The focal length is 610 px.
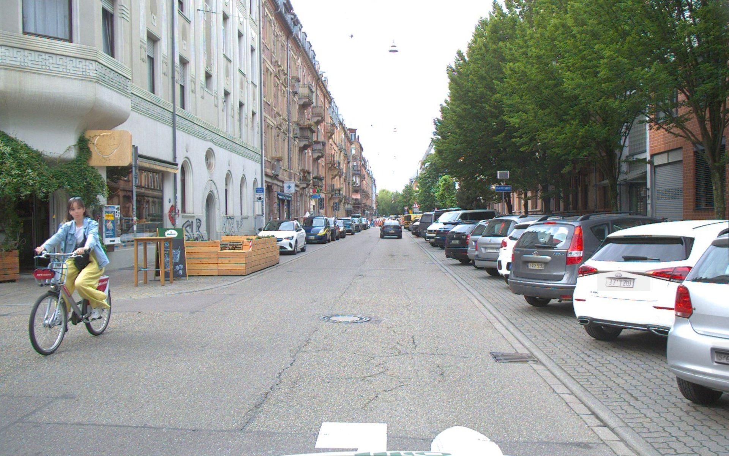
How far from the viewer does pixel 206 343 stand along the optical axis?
761 cm

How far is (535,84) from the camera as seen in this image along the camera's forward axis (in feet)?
72.0

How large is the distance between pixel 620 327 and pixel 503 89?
1978cm

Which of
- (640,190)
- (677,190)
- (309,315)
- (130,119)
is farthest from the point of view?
(640,190)

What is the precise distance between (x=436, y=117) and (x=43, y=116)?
89.1ft

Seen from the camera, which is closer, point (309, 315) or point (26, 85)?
point (309, 315)

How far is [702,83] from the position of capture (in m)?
15.4

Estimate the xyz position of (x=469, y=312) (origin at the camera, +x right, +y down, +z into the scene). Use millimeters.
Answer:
(1672, 1426, 10401)

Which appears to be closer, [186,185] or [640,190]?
[186,185]

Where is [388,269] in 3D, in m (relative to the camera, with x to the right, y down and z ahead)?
(0.56, 1.34, 19.17)

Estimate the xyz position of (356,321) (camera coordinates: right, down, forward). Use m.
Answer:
(-0.21, 1.41, 9.29)

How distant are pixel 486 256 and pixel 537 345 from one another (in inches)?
325

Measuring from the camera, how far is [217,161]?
28.1 m

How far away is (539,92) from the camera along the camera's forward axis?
22212 mm

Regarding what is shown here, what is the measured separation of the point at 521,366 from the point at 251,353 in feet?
9.92

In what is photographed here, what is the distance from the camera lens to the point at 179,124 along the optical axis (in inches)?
912

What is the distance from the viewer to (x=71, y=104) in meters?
14.8

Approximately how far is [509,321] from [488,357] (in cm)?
236

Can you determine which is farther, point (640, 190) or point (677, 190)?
point (640, 190)

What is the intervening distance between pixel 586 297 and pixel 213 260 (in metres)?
11.2

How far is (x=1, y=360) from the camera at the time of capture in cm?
657

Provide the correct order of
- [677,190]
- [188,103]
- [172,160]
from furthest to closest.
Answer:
1. [677,190]
2. [188,103]
3. [172,160]

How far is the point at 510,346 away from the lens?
775 cm
